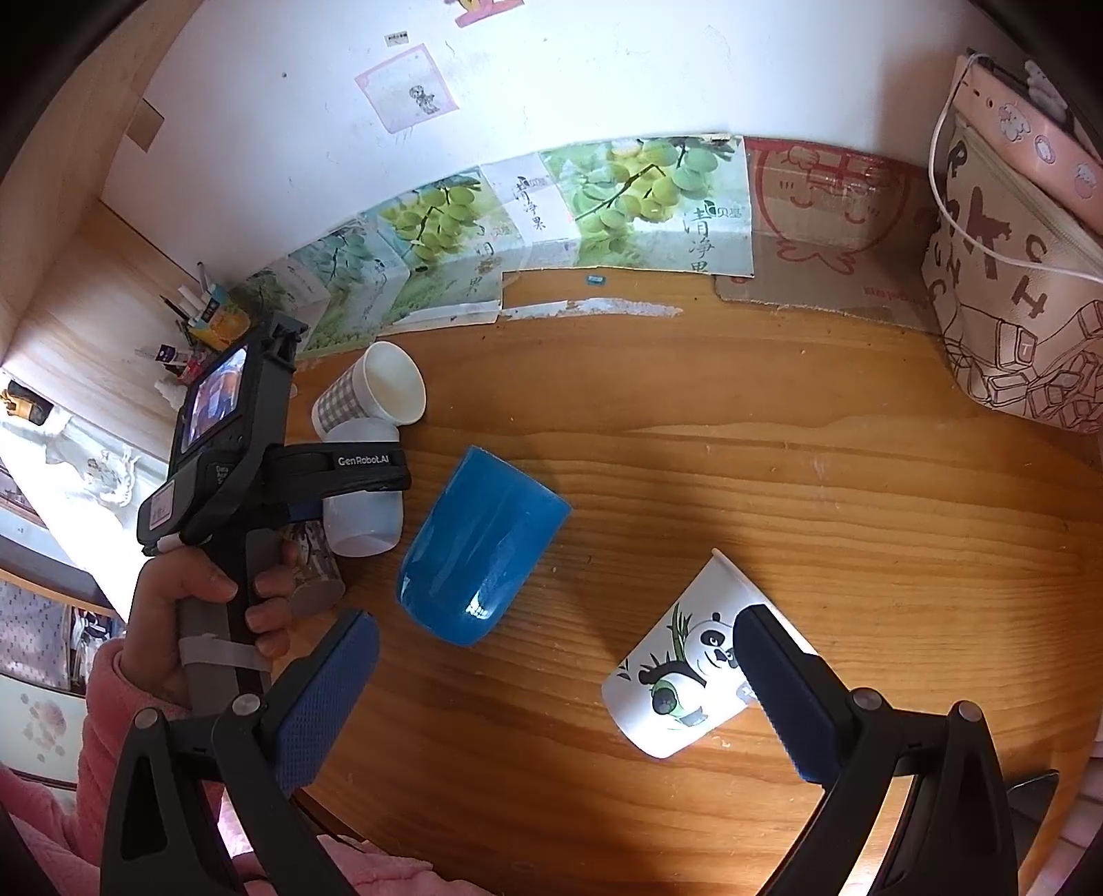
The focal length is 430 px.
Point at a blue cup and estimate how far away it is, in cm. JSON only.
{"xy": [476, 544], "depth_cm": 21.6}
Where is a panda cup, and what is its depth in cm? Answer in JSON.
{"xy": [696, 676], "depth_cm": 15.3}
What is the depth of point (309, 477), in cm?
16.8
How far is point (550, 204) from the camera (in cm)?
31.3
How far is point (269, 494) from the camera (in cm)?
14.9
